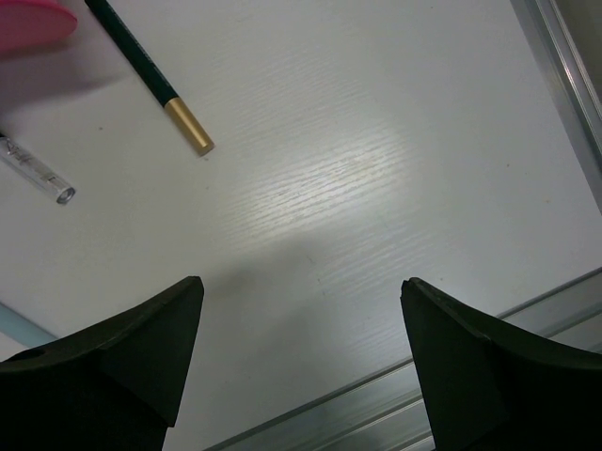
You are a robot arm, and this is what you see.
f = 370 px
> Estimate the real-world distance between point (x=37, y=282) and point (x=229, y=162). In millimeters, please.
Looks like 156mm.
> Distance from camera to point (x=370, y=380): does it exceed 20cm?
Yes.
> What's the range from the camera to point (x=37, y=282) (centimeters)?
The camera is 25.2cm from point (x=37, y=282).
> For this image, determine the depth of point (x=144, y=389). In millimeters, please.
Roughly 95mm from the viewpoint.
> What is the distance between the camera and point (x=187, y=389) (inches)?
Looks like 10.1in.
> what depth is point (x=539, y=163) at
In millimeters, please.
Depth: 271mm.
